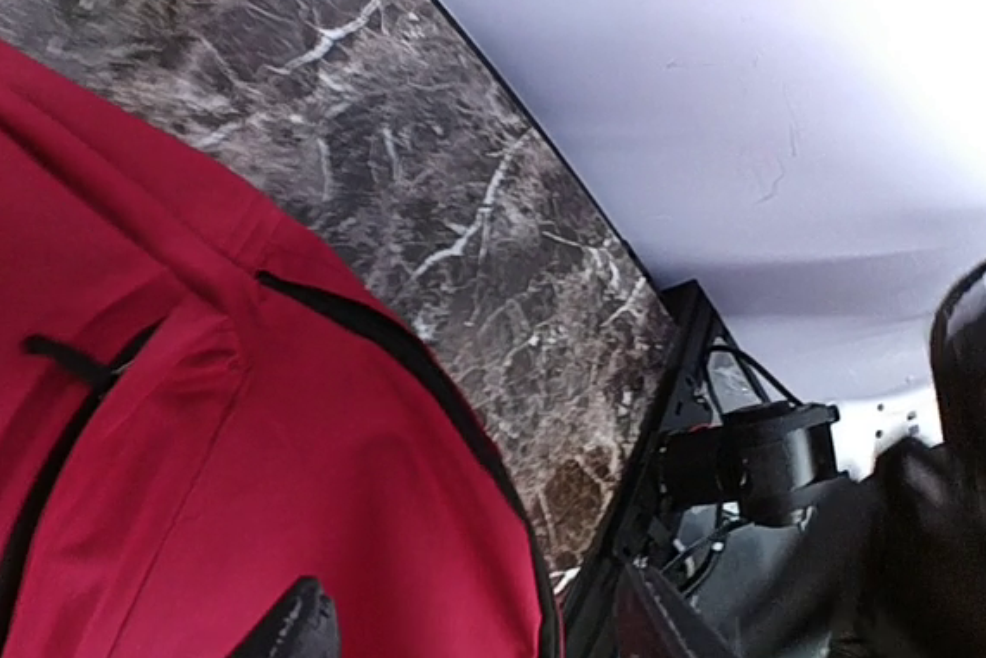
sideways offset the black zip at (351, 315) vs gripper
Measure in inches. 2.1in to the left.
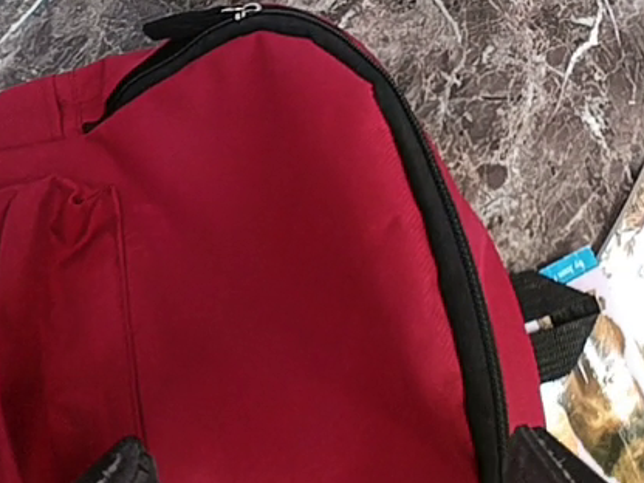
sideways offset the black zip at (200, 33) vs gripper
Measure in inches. 2.2in to the left.
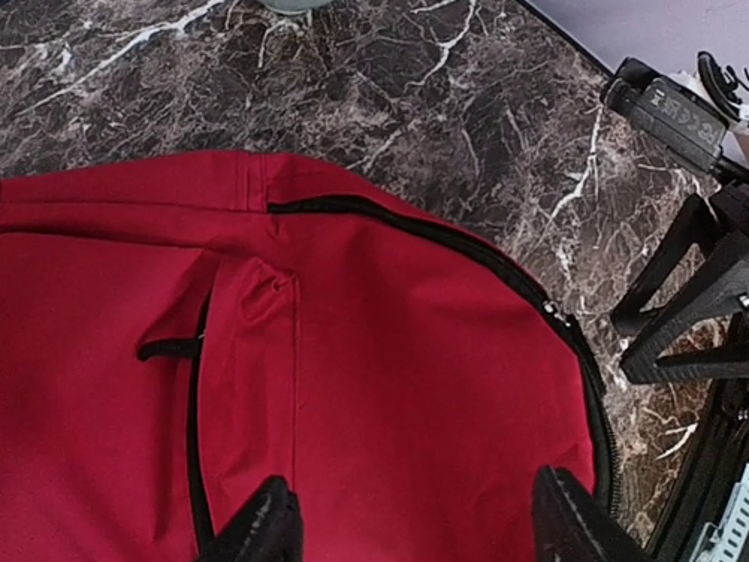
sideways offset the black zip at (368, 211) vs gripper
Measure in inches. 0.9in to the left.
